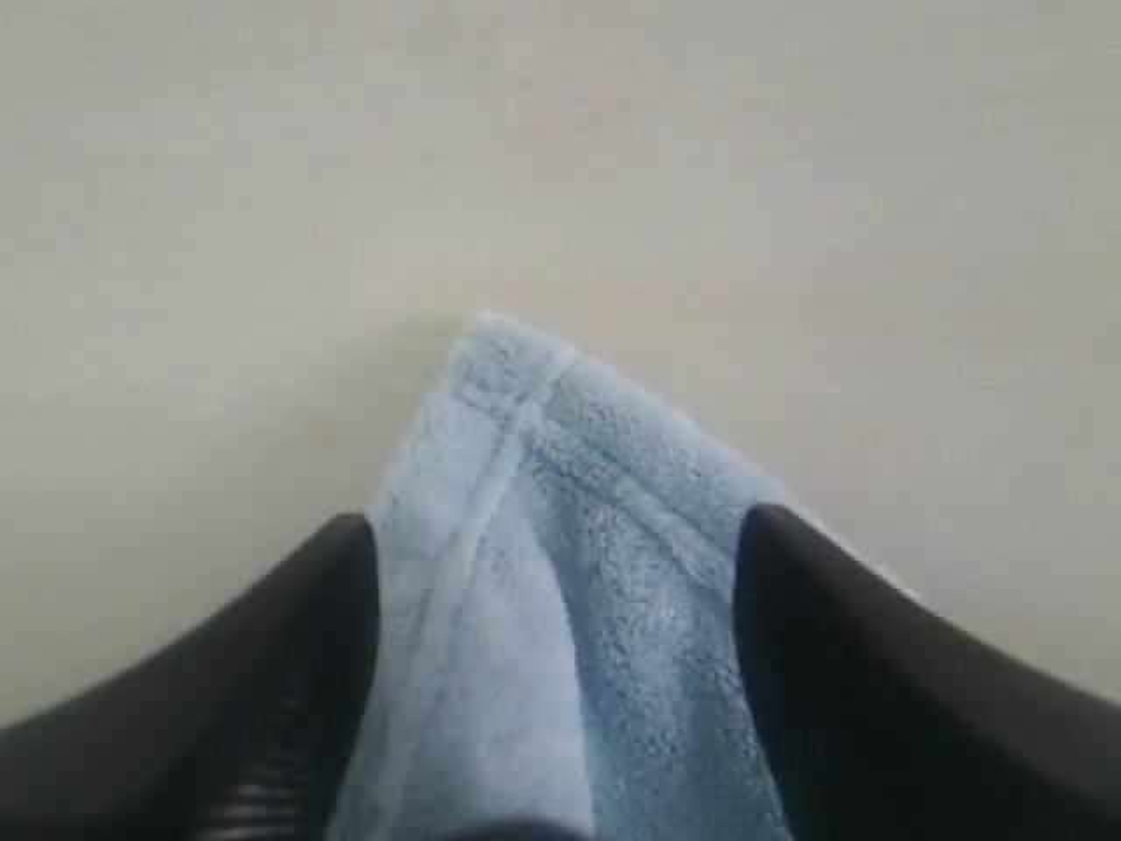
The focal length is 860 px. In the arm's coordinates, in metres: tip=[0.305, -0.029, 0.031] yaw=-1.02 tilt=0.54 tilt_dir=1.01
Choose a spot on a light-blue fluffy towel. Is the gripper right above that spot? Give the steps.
Light-blue fluffy towel: at (596, 596)
Going straight down, the gripper lands at: (617, 583)
Error right in the picture ≈ -0.004 m
Error up in the picture ≈ -0.002 m
Picture right, in the arm's axes = (cos(yaw), sin(yaw)) = (cos(-1.02), sin(-1.02)) = (0.523, -0.852)
Picture up, in the arm's axes = (-sin(yaw), cos(yaw)) = (0.852, 0.523)
Move = error right × picture right + error up × picture up = -0.004 × (0.523, -0.852) + (-0.002) × (0.852, 0.523) = (-0.004, 0.002) m
Goal = tip + move = (0.305, -0.029) + (-0.004, 0.002) = (0.301, -0.027) m
Length of the move = √((-0.004)² + 0.002²) = 0.004 m
Lined up (within 0.02 m)? 0.004 < 0.02, so yes
